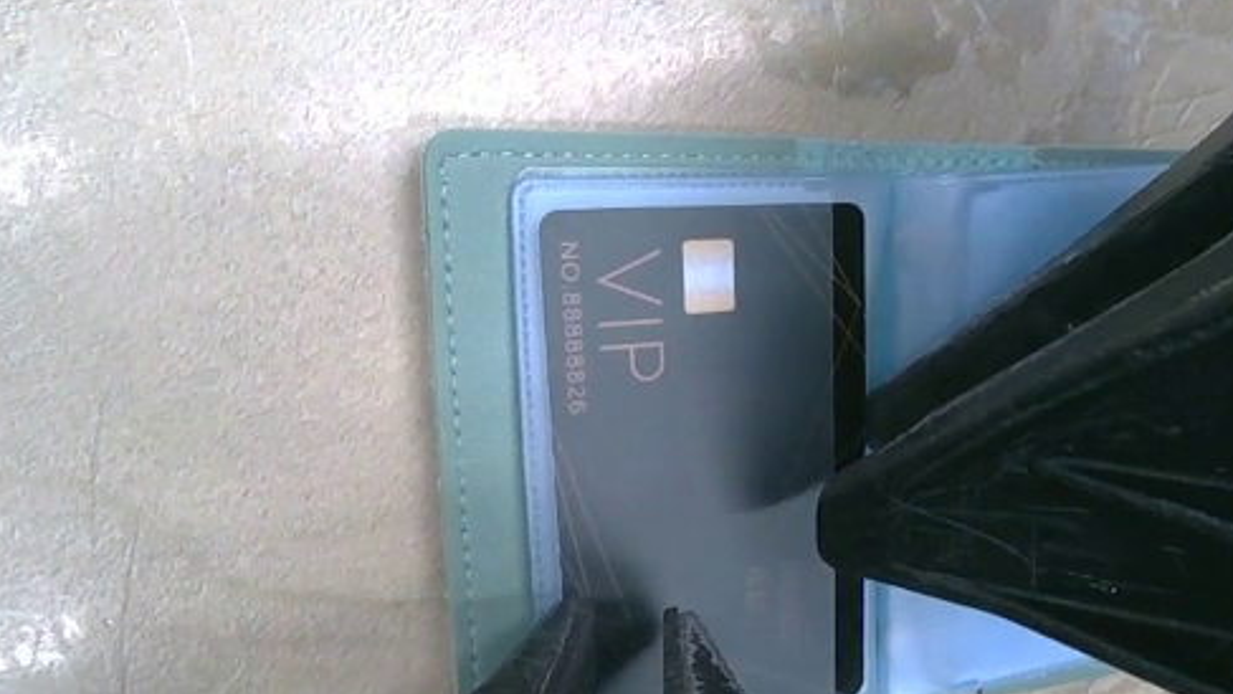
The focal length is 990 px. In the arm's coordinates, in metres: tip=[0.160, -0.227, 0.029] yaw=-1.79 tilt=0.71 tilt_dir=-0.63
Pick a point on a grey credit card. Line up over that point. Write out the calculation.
Grey credit card: at (705, 328)
Spot straight below the gripper: (606, 603)
Error right in the image: about 0.016 m
Error up in the image: about 0.044 m
Image right, in the arm's axes = (cos(yaw), sin(yaw)) = (cos(-1.79), sin(-1.79)) = (-0.217, -0.976)
Image up, in the arm's axes = (-sin(yaw), cos(yaw)) = (0.976, -0.217)
Move = error right * image right + error up * image up = 0.016 * (-0.217, -0.976) + 0.044 * (0.976, -0.217) = (0.039, -0.025) m
Target = tip + move = (0.160, -0.227) + (0.039, -0.025) = (0.199, -0.252) m
Length of the move = sqrt(0.039^2 + (-0.025)^2) = 0.046 m
Lined up already (within 0.02 m)? 0.046 >= 0.02, so no
